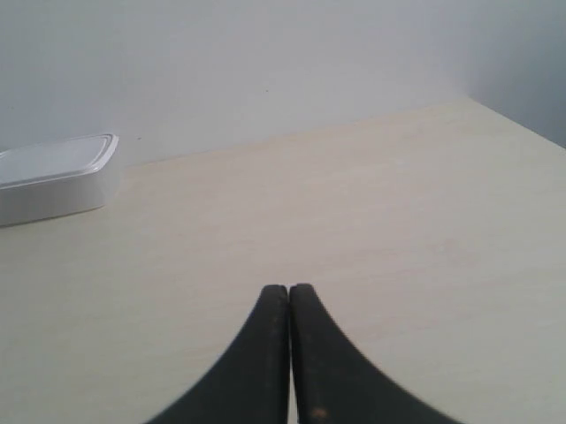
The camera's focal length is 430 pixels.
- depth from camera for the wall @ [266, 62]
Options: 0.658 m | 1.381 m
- 0.658 m
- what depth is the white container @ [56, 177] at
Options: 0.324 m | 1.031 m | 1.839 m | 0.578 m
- 0.578 m
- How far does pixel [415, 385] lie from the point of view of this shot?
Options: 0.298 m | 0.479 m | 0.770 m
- 0.298 m
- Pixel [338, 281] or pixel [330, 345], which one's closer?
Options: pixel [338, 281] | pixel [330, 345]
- pixel [330, 345]
